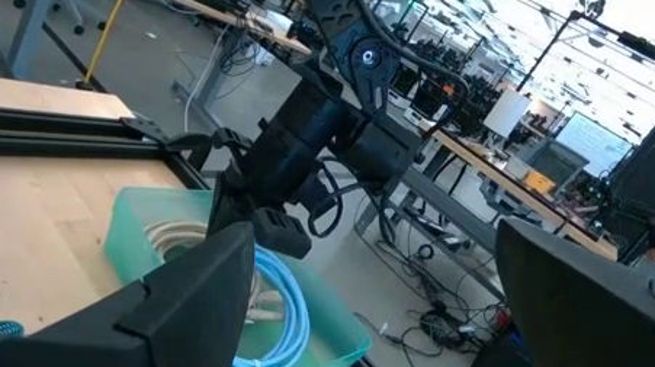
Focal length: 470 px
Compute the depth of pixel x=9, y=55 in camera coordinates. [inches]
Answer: 90.6 inches.
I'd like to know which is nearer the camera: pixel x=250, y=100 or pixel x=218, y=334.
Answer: Pixel x=218, y=334.
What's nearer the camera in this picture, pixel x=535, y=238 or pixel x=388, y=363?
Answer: Pixel x=535, y=238.
